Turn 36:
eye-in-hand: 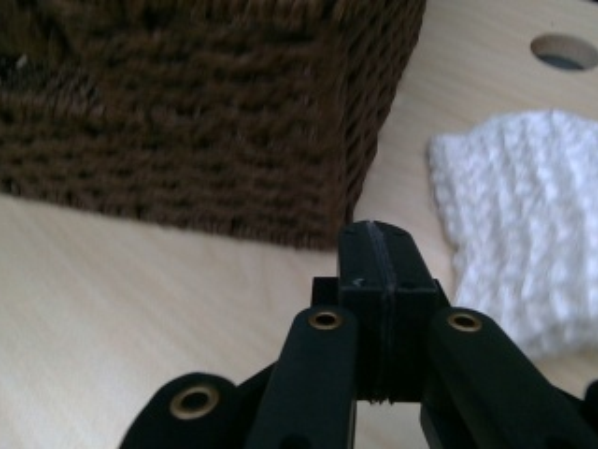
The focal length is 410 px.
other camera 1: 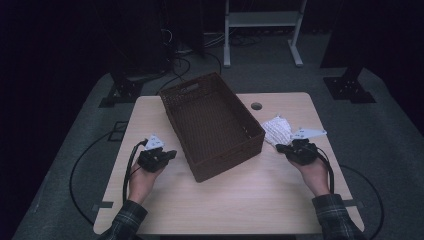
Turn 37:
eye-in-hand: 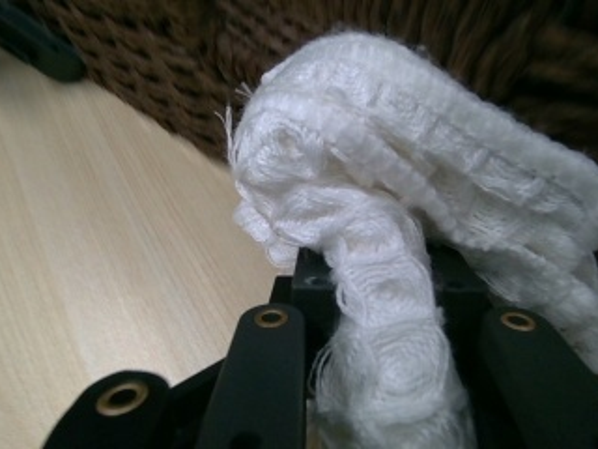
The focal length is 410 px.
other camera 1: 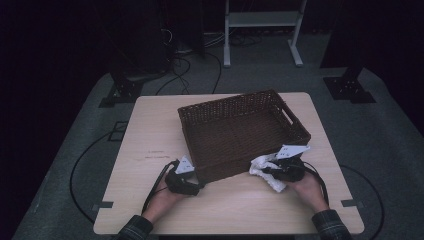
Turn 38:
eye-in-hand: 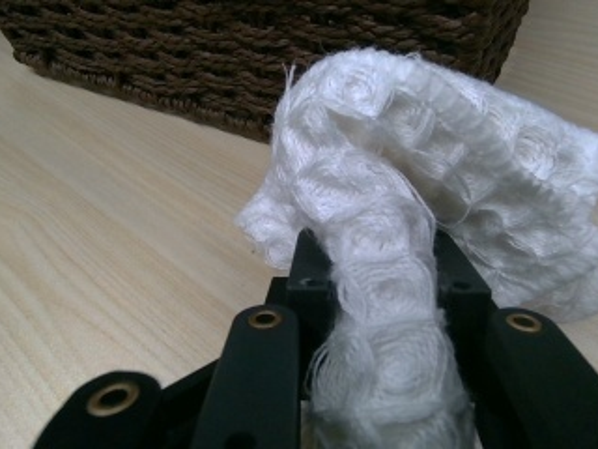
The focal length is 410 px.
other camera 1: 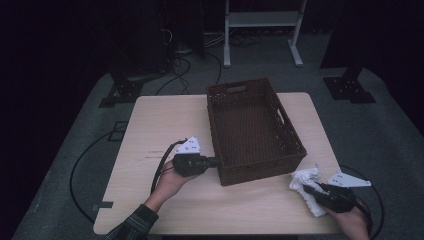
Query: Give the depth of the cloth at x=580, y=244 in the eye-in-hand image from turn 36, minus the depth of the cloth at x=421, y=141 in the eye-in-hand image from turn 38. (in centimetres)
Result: 7.1 centimetres
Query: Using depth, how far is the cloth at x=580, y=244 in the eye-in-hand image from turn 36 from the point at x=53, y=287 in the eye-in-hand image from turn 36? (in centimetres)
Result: 23.5 centimetres
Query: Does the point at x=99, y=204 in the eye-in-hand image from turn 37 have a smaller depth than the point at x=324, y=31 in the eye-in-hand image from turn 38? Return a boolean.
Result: false
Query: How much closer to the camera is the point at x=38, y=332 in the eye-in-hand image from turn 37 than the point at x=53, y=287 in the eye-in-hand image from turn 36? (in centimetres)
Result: 5.1 centimetres
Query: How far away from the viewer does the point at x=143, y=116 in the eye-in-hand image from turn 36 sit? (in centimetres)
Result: 16.6 centimetres
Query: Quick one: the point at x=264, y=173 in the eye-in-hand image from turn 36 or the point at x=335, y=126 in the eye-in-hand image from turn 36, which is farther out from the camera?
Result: the point at x=264, y=173 in the eye-in-hand image from turn 36
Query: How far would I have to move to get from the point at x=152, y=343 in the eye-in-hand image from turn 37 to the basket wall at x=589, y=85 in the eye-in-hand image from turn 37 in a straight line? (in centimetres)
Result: 14.3 centimetres
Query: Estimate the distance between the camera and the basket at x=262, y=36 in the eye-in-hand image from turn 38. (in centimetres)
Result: 15.9 centimetres
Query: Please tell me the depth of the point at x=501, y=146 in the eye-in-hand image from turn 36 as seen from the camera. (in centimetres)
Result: 20.4 centimetres
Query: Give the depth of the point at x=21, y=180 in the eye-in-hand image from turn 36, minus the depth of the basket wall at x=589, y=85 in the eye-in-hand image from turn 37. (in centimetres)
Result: 17.5 centimetres
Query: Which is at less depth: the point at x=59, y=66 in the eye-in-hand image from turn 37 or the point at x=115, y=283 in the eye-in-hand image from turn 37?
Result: the point at x=115, y=283 in the eye-in-hand image from turn 37
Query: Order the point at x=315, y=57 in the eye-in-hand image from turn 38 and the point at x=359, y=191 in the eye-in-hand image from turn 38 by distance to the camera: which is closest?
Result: the point at x=359, y=191 in the eye-in-hand image from turn 38
